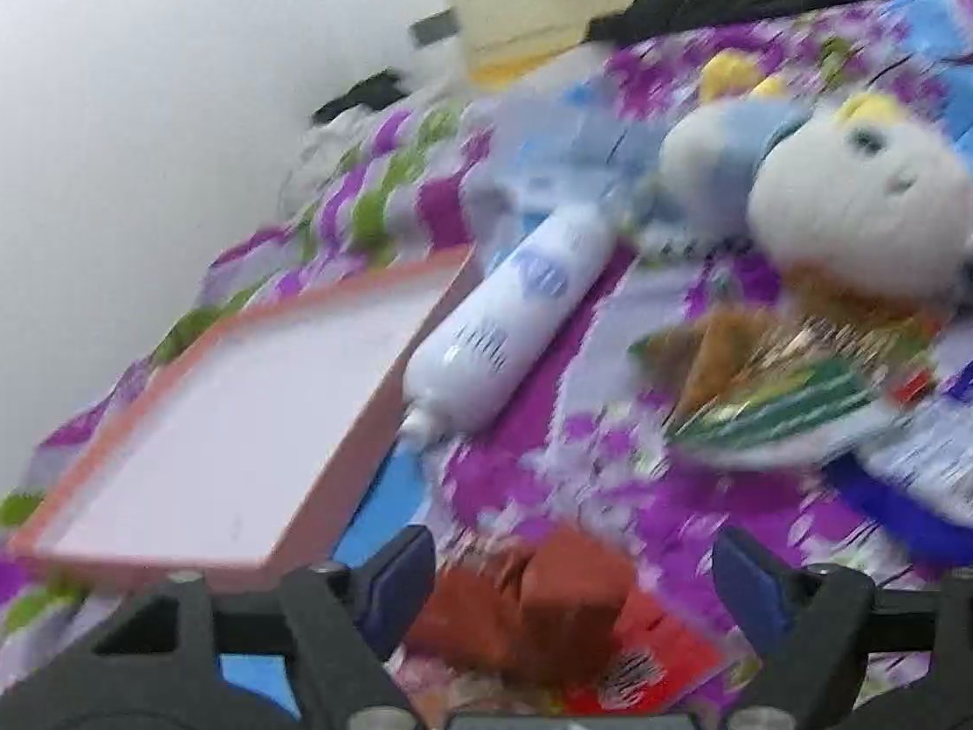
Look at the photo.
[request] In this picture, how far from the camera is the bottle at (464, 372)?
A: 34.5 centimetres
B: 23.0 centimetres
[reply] A
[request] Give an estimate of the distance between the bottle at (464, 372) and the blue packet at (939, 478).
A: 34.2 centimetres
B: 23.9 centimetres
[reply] B
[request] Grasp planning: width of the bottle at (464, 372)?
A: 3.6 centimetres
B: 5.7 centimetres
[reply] B
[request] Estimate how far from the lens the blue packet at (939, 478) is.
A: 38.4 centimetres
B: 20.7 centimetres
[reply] B
